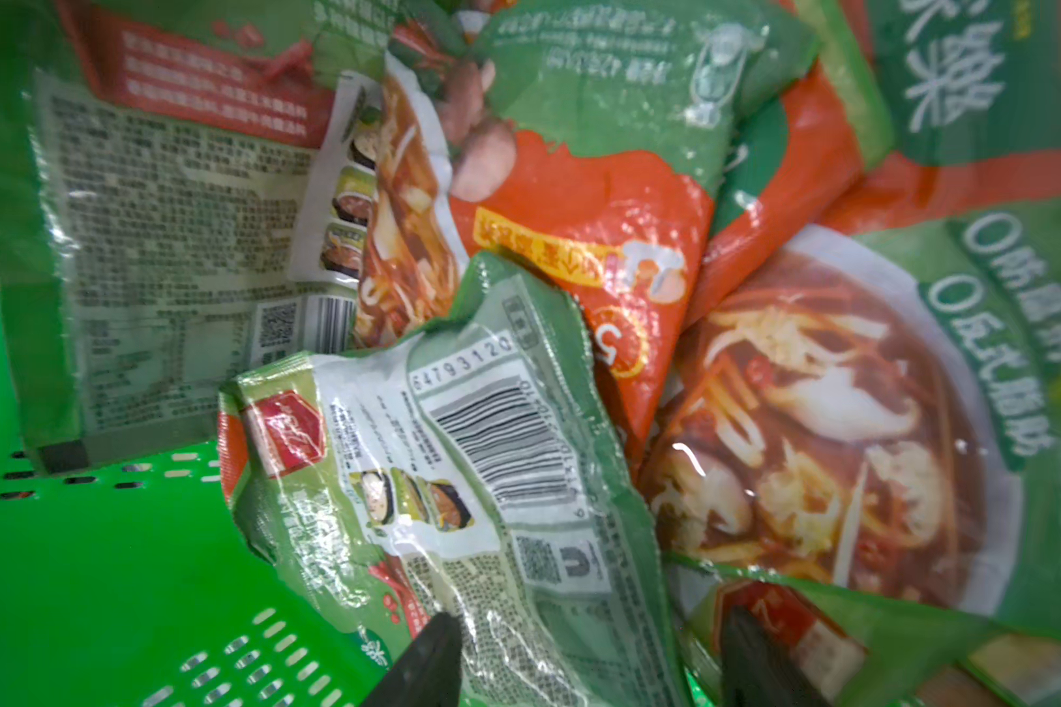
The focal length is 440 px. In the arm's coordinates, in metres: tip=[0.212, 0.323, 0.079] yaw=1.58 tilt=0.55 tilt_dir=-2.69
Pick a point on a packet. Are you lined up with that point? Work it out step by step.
Packet: pixel (554, 145)
Where the gripper would land: (592, 623)
Offset right in the image ≈ -0.004 m
Offset up in the image ≈ 0.092 m
Image right, in the arm's axes = (cos(yaw), sin(yaw)) = (cos(1.58), sin(1.58)) = (-0.009, 1.000)
Image up, in the arm's axes = (-sin(yaw), cos(yaw)) = (-1.000, -0.009)
Move = offset right × image right + offset up × image up = -0.004 × (-0.009, 1.000) + 0.092 × (-1.000, -0.009) = (-0.092, -0.005) m
New position = tip + move = (0.212, 0.323) + (-0.092, -0.005) = (0.120, 0.318) m
Distance to move = √((-0.092)² + (-0.005)²) = 0.092 m
Lined up (within 0.02 m)? 0.092 ≥ 0.02, so no
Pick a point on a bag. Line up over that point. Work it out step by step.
Bag: pixel (941, 376)
Where the gripper would land: (592, 623)
Offset right in the image ≈ 0.063 m
Offset up in the image ≈ 0.051 m
Image right, in the arm's axes = (cos(yaw), sin(yaw)) = (cos(1.58), sin(1.58)) = (-0.009, 1.000)
Image up, in the arm's axes = (-sin(yaw), cos(yaw)) = (-1.000, -0.009)
Move = offset right × image right + offset up × image up = 0.063 × (-0.009, 1.000) + 0.051 × (-1.000, -0.009) = (-0.052, 0.063) m
New position = tip + move = (0.212, 0.323) + (-0.052, 0.063) = (0.160, 0.386) m
Distance to move = √((-0.052)² + 0.063²) = 0.082 m
Lined up before moving (within 0.02 m)? 0.082 ≥ 0.02, so no
